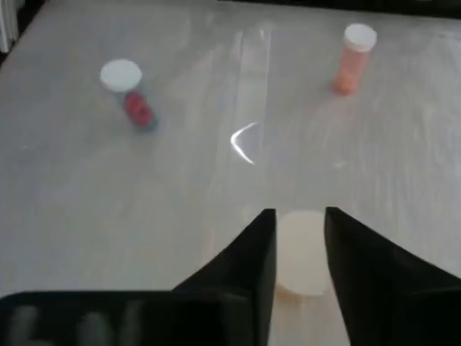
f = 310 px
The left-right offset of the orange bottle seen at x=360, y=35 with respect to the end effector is six centimetres to the right.
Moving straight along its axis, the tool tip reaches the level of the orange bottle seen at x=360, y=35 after eighteen centimetres.
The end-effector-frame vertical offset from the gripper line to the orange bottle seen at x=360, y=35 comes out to seven centimetres up.
